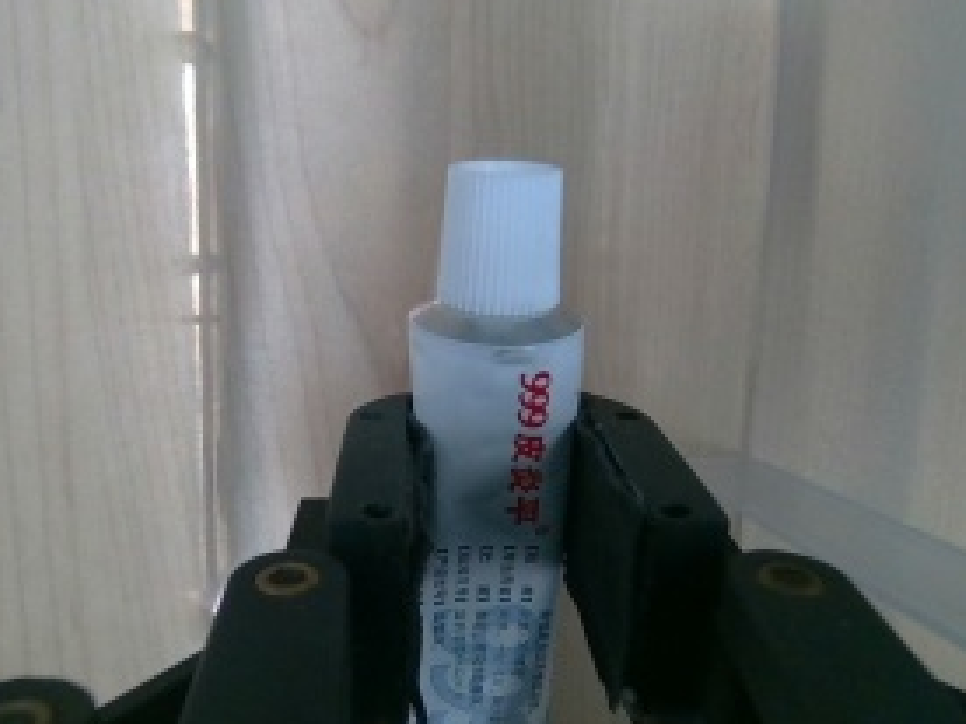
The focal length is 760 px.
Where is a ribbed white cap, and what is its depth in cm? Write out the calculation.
Position in the image: (502, 236)
Endpoints: (500, 162), (500, 313)
Size in the image = 313 - 162 = 151 px
Physical size: about 1.7 cm
Distance from the camera = focal length * physical size / size in the image = 760 * 1.7 / 151 = 8.6 cm
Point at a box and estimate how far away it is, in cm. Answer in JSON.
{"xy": [901, 561], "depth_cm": 14.5}
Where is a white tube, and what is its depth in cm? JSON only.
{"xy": [495, 522], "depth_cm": 9.3}
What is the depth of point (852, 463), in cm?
14.1
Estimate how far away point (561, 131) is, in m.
0.127
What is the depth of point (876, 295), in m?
0.136
